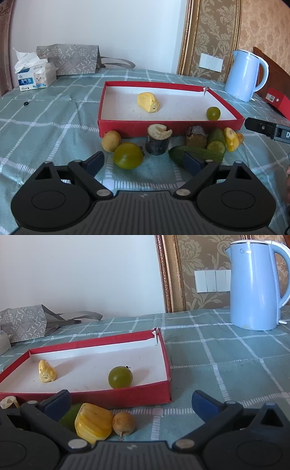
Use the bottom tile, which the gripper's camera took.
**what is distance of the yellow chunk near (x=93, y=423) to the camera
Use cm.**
roughly 17.1 centimetres

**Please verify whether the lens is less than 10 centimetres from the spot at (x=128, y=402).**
no

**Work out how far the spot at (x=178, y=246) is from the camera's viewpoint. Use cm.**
roughly 62.2 centimetres

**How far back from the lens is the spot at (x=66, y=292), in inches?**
roughly 32.1 inches

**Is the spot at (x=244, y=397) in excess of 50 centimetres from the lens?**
no

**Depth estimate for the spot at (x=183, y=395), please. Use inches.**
roughly 9.6 inches

